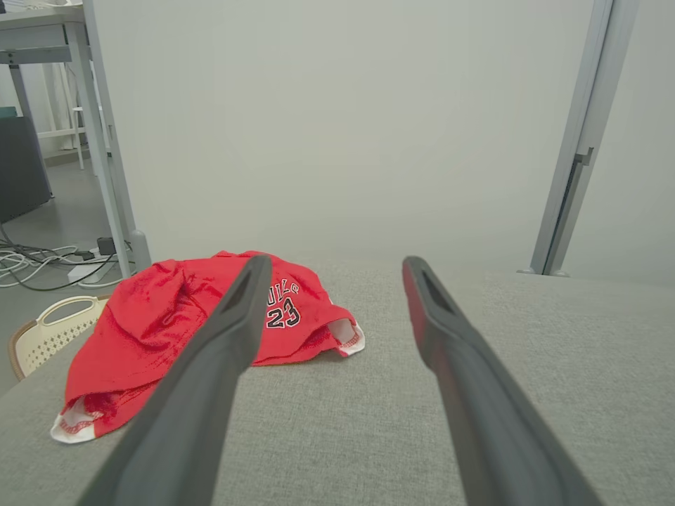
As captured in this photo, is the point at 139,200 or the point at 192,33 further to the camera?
the point at 139,200

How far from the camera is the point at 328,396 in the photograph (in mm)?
265

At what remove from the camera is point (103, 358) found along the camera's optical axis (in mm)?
279

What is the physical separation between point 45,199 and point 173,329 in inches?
82.21

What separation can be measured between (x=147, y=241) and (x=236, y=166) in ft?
1.172

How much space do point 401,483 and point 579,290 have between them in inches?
13.52

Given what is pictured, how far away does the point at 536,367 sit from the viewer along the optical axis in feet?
0.927

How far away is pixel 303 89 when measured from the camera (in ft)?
2.242

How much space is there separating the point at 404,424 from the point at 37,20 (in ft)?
4.063

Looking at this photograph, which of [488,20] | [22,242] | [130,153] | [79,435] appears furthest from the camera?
[22,242]

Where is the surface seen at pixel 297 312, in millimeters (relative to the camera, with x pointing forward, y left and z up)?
(341, 39, -59)

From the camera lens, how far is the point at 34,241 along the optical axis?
4.672ft

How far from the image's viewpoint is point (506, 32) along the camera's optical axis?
57.2 centimetres

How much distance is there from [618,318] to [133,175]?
983mm

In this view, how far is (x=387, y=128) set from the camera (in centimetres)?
68.0

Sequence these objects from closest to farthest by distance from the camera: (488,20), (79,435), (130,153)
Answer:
(79,435), (488,20), (130,153)

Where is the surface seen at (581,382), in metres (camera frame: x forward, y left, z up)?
(0.267, -0.195, -0.104)

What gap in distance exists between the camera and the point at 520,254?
2.393ft

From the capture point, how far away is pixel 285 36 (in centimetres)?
64.9

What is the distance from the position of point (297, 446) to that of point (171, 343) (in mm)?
145

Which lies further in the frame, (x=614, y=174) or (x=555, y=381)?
(x=614, y=174)

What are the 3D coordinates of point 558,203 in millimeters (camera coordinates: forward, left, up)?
(674, -450, 101)

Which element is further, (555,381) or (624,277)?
(624,277)
